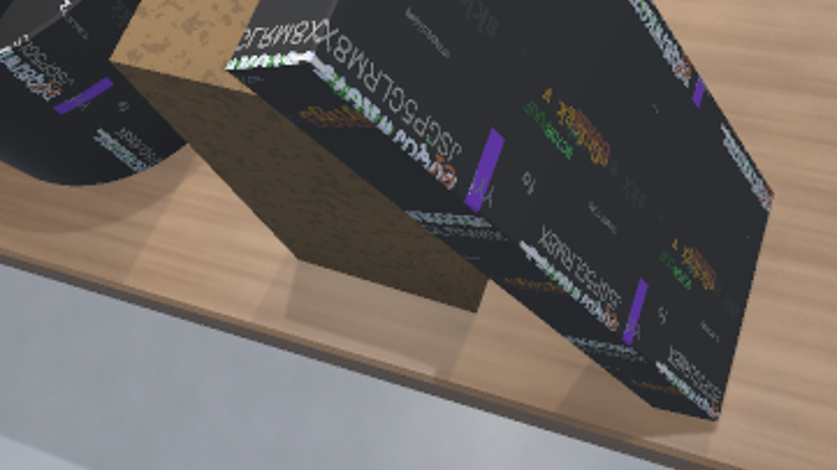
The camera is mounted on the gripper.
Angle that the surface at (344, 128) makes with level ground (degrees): 90
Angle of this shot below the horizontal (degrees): 65
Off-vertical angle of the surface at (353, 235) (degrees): 0
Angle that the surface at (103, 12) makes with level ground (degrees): 89
